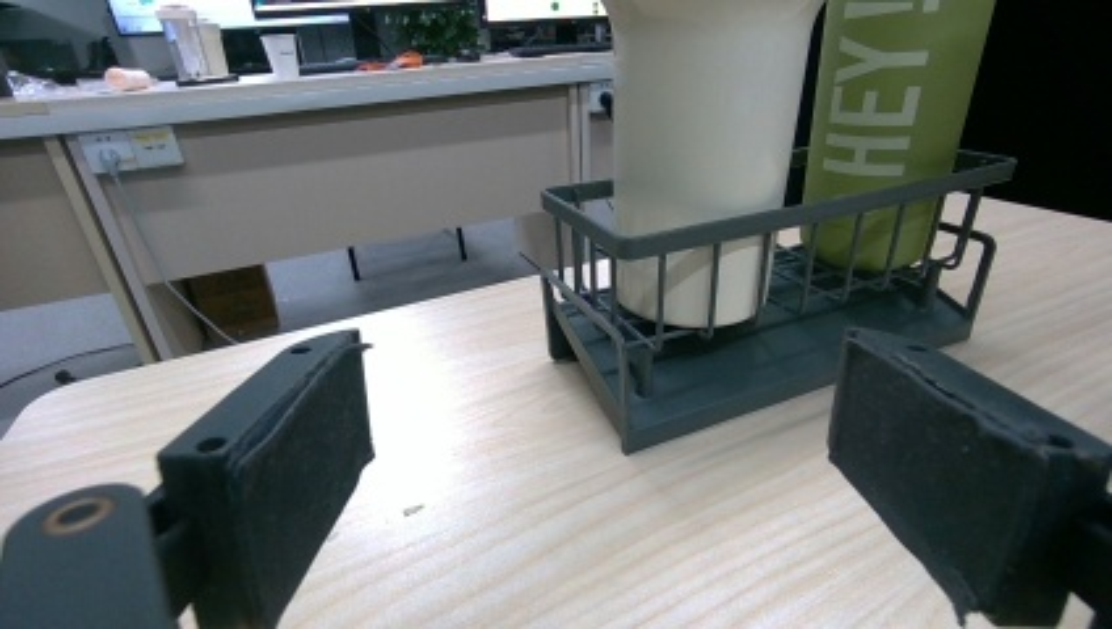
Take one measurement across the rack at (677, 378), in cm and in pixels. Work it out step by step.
Physical size ~ 25.0 cm
Edge pixels: (545, 322), (985, 287)
Size in the image = sqrt((985 - 545)**2 + (322 - 287)**2) = 441 px
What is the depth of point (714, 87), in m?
0.218
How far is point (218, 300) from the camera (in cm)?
166.9
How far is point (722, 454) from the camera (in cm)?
26.0
